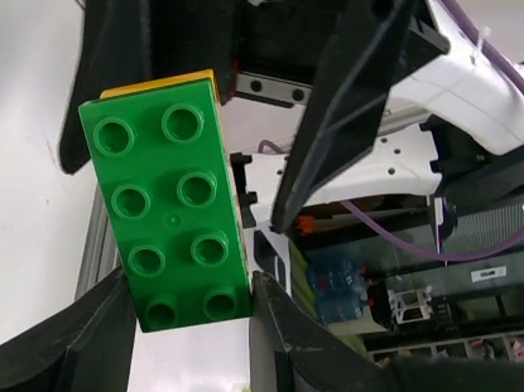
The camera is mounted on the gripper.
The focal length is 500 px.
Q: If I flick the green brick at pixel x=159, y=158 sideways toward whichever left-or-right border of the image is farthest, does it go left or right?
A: Right.
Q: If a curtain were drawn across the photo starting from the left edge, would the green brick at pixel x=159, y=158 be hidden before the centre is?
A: Yes.
